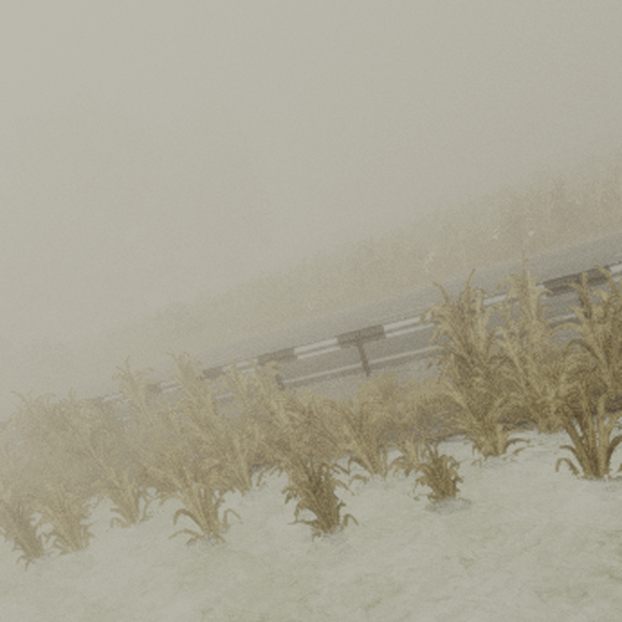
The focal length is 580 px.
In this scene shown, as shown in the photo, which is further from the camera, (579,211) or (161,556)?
(579,211)

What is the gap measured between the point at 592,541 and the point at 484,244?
17693mm

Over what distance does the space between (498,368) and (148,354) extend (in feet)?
70.0

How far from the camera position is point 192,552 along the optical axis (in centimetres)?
866

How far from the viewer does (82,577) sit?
8.78m

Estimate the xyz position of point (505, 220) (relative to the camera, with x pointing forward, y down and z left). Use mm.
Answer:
(21704, -2981, -6713)

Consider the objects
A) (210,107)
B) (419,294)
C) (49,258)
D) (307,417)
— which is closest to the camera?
(307,417)

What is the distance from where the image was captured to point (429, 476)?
22.8 ft

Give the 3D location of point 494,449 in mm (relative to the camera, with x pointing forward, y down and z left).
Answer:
(7545, 1833, -2353)

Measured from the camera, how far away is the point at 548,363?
9521 mm

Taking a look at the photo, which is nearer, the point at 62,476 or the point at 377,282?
the point at 62,476

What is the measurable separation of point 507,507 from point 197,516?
419 centimetres

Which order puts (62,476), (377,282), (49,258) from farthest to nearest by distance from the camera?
1. (49,258)
2. (377,282)
3. (62,476)

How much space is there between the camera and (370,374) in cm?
1221

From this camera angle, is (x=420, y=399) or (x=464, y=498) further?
(x=420, y=399)

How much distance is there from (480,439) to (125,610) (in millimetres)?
5445

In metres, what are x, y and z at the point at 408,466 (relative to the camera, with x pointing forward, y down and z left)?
(7.94, 2.18, -1.33)

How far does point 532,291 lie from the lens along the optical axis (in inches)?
377
